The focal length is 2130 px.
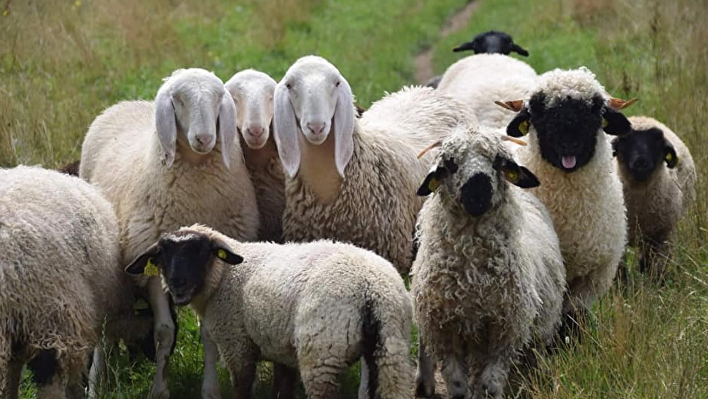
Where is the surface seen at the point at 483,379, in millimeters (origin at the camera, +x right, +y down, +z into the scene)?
(629, 874, 10351)

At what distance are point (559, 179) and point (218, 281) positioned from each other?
7.48ft

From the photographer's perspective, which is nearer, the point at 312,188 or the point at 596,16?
the point at 312,188

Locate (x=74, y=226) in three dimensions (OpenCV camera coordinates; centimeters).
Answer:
(-147, 14, 1123)

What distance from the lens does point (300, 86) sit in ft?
40.1

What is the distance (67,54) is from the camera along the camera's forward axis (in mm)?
24331

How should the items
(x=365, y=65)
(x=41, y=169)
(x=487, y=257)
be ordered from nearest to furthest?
(x=487, y=257)
(x=41, y=169)
(x=365, y=65)

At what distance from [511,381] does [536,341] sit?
726 millimetres

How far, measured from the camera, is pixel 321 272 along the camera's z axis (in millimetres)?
9938

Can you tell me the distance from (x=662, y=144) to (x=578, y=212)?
9.21 feet

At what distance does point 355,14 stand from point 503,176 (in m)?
26.4

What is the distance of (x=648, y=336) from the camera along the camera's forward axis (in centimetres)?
1064

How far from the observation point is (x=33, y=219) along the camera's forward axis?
35.1ft

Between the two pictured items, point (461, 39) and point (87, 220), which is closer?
point (87, 220)

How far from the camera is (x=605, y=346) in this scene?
10741 millimetres

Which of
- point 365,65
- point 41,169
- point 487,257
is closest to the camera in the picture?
point 487,257

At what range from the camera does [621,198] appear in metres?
12.7

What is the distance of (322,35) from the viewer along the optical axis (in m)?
32.0

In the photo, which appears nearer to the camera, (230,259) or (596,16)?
(230,259)

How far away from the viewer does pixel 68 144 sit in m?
18.4

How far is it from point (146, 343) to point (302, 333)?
355cm

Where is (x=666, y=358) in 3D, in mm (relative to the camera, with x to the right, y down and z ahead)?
(1466, 746, 9991)

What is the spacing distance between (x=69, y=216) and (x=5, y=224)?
949mm
